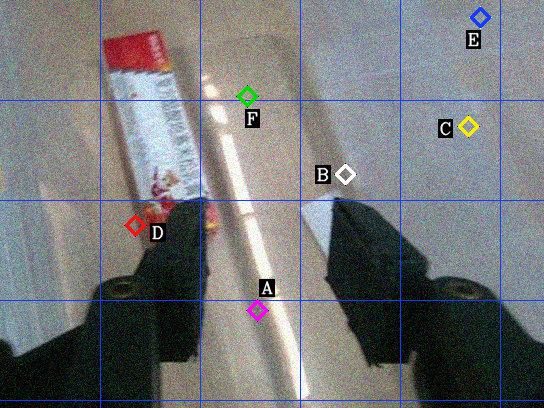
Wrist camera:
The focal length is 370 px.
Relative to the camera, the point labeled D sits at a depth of 220 mm.
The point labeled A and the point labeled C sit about 216 mm from each other.
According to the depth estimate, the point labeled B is 264 mm from the camera.
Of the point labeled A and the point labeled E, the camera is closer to the point labeled A.
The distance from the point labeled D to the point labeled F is 120 mm.
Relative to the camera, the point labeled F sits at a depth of 263 mm.
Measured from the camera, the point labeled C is 299 mm away.
